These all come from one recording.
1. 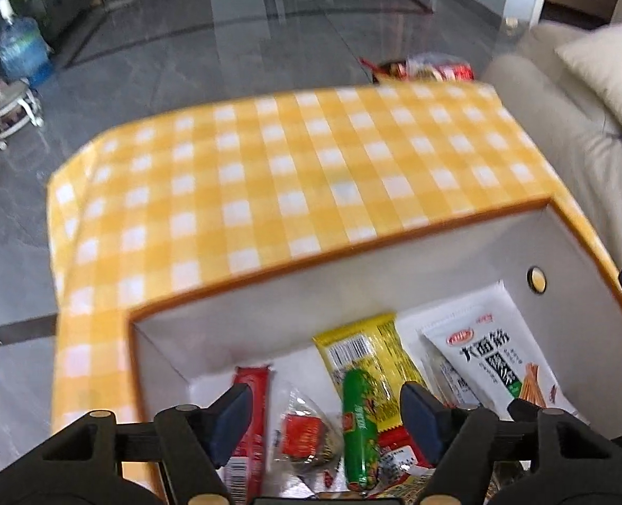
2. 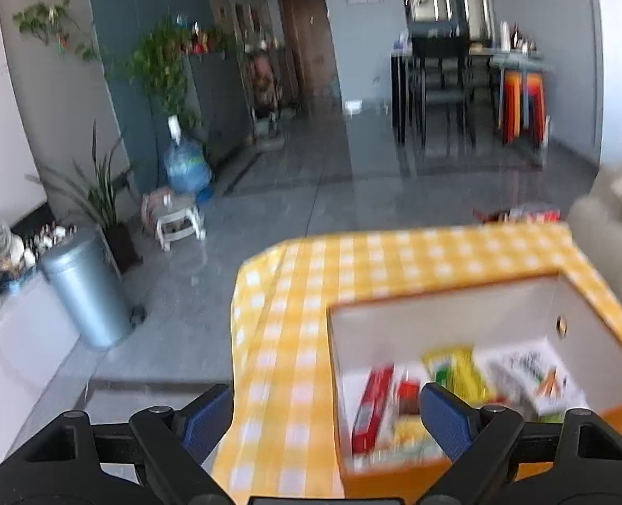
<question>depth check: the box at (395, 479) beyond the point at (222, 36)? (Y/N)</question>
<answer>N</answer>
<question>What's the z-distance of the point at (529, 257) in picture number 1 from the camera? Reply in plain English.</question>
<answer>286 mm.</answer>
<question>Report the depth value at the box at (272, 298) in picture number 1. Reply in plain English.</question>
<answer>Depth: 234 mm.</answer>
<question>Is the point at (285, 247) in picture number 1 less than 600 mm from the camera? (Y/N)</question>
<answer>Y</answer>
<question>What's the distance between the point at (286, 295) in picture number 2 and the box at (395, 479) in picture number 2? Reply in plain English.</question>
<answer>About 435 mm apart.</answer>
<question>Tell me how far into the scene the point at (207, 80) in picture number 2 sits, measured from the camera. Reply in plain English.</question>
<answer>It's roughly 2797 mm from the lens.</answer>
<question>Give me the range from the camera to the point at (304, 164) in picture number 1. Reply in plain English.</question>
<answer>Roughly 436 mm.</answer>
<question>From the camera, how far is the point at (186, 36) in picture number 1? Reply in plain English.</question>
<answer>Roughly 1750 mm from the viewpoint.</answer>
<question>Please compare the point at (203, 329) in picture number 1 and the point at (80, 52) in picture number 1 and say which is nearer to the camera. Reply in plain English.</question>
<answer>The point at (203, 329) in picture number 1, it seems.</answer>
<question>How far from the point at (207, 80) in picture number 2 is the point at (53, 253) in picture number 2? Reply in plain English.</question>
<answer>I'd say 2111 mm.</answer>
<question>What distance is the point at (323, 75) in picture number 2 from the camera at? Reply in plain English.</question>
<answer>Roughly 5404 mm.</answer>
